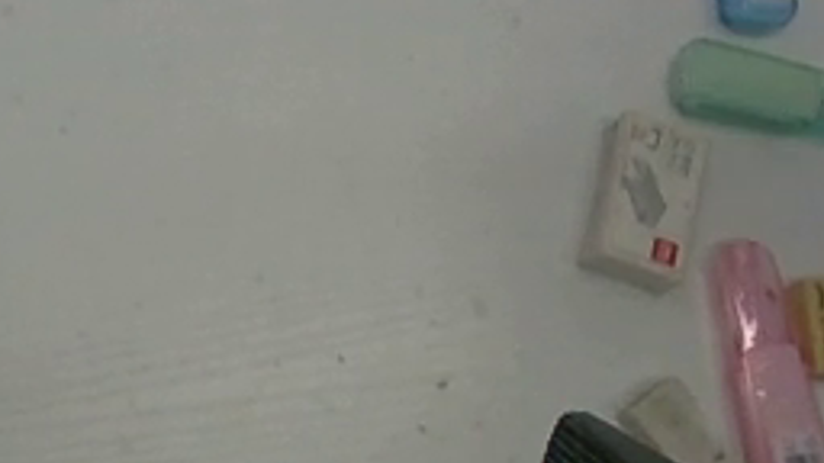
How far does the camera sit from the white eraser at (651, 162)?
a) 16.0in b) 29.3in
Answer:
a
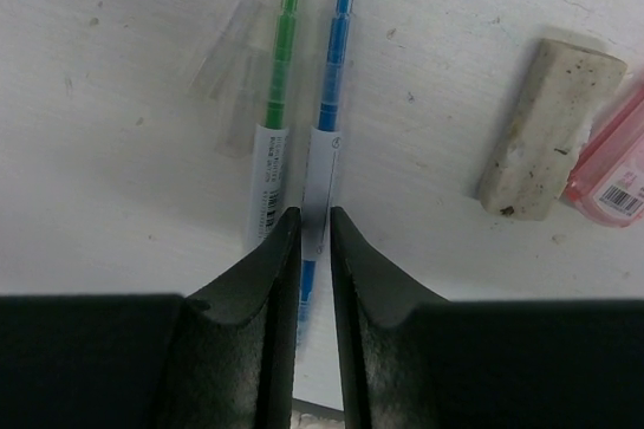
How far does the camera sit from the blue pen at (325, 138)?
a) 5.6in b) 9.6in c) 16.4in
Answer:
a
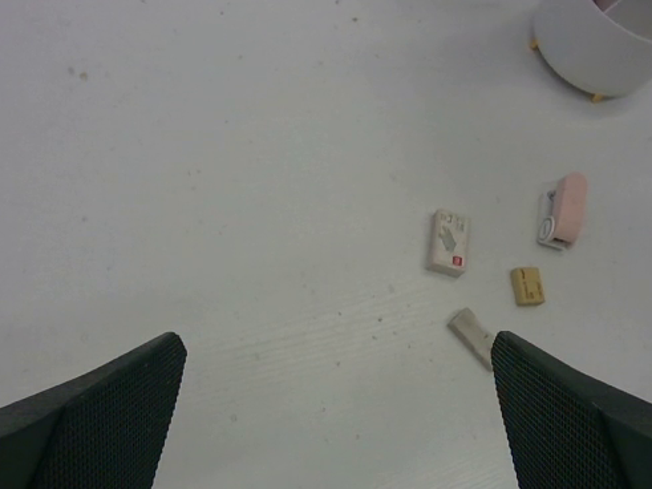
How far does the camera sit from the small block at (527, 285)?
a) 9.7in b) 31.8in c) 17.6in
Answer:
c
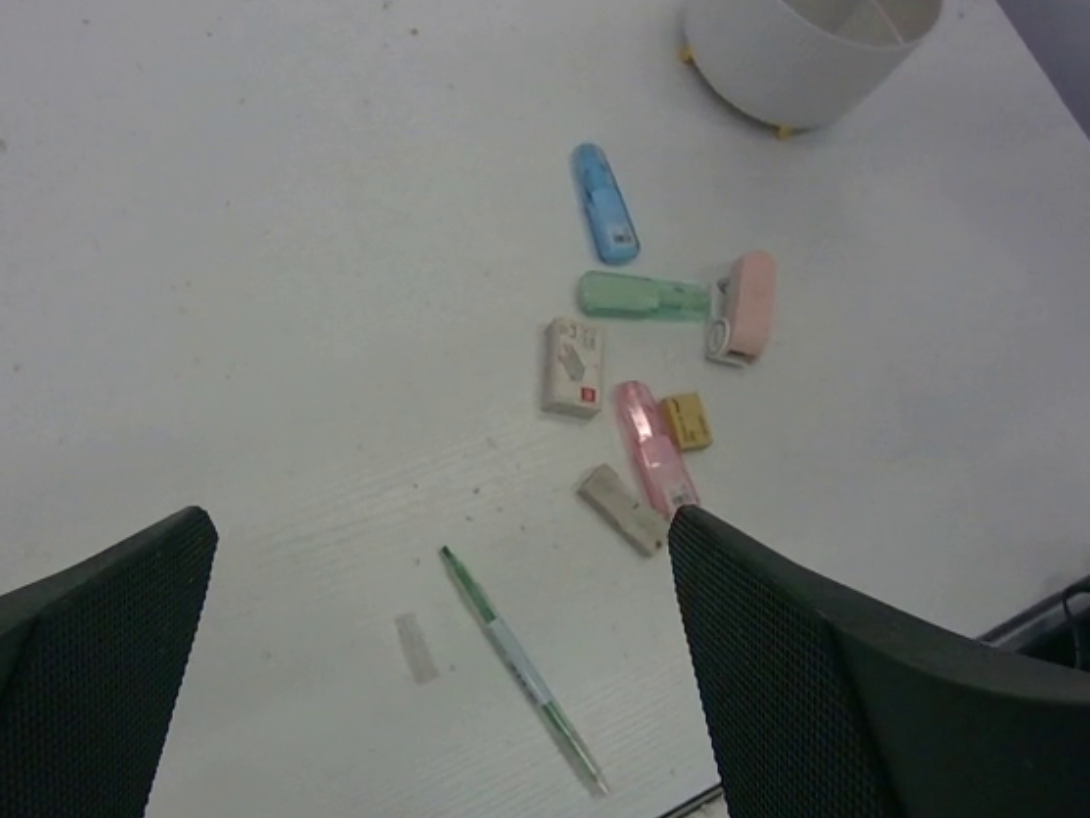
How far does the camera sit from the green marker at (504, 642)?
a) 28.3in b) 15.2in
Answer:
b
